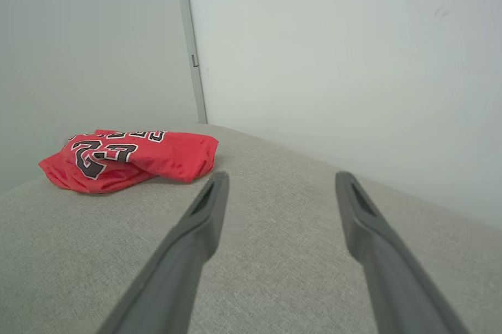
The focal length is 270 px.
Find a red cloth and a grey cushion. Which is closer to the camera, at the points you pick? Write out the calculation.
Red cloth: pixel (106, 160), depth ≈ 36.9 cm
Grey cushion: pixel (40, 255), depth ≈ 29.4 cm
Comparison: 29.4 < 36.9
Answer: grey cushion
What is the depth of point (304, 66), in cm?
62.2
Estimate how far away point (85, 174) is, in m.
0.373
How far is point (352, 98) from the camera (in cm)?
57.5
